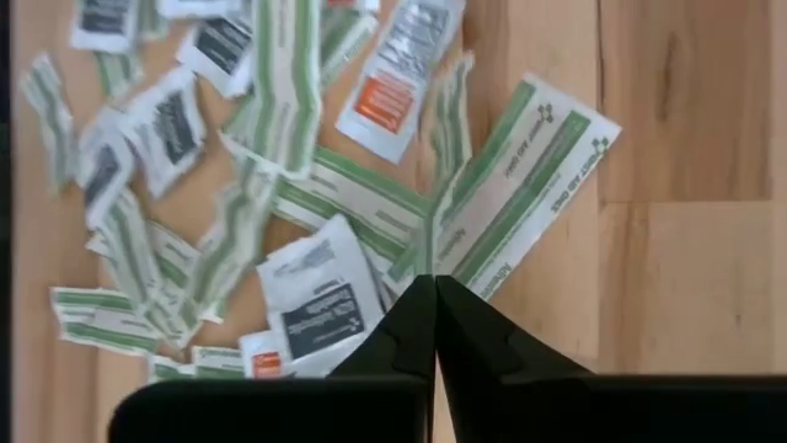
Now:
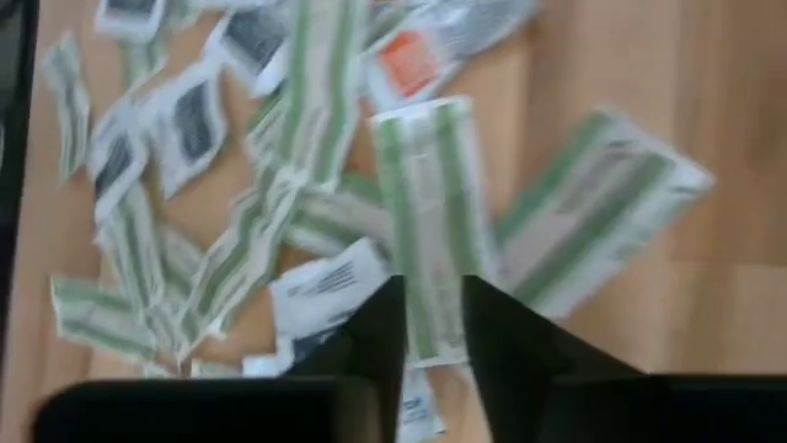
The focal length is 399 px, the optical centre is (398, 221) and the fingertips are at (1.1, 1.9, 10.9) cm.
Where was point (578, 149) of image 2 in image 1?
[514, 117]
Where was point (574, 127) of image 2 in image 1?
[509, 97]
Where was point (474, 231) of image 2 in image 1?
[435, 201]
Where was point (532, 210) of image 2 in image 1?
[481, 176]
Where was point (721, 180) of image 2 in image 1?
[630, 129]
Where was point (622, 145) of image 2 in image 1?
[547, 109]
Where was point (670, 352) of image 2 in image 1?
[604, 286]
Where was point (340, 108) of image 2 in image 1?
[306, 100]
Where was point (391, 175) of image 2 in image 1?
[358, 157]
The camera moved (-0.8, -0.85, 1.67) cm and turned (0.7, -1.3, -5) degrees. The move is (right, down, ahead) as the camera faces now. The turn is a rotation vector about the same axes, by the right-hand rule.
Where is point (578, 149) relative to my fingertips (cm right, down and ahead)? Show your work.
Match in image 1: (514, 117)
Lens distortion: small
Without the rotation = (514, 117) rotated by (-0.7, 1.3, 5) degrees = (532, 132)
Parallax in x = 532 - 578 = -46 px
Pixels from centre = 532 - 398 = 134 px
Depth = (focal length * move right - pixels from centre * move ahead) / parallax = (399 * (-0.8) - 134 * 1.67) / (-46) = (-319.2 - 223.78) / (-46) = -542.98 / (-46) = 11.8 cm
Right of the camera = (x - centre x) * depth / focal length = (578 - 398) * 11.8 / 399 = 5.3 cm
Down from the camera = (y - centre y) * depth / focal length = (149 - 221) * 11.8 / 399 = -2.1 cm
From the fingertips = (right, down, depth) - fingertips = (5.3, -2.1, 11.8) - (1.1, 1.9, 10.9) = (4.2, -4.0, 0.9) cm
Between the fingers? no
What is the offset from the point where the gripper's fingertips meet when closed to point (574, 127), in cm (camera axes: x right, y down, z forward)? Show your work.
Match in image 1: (509, 97)
Lens distortion: small
Without the rotation = (509, 97) rotated by (-0.7, 1.3, 5) degrees = (529, 112)
Parallax in x = 529 - 574 = -45 px
Pixels from centre = 529 - 398 = 131 px
Depth = (focal length * move right - pixels from centre * move ahead) / parallax = (399 * (-0.8) - 131 * 1.67) / (-45) = (-319.2 - 218.77) / (-45) = -537.97 / (-45) = 12.0 cm
Right of the camera = (x - centre x) * depth / focal length = (574 - 398) * 12.0 / 399 = 5.3 cm
Down from the camera = (y - centre y) * depth / focal length = (127 - 221) * 12.0 / 399 = -2.8 cm
From the fingertips = (right, down, depth) - fingertips = (5.3, -2.8, 12.0) - (1.1, 1.9, 10.9) = (4.2, -4.7, 1.1) cm
Between the fingers? no
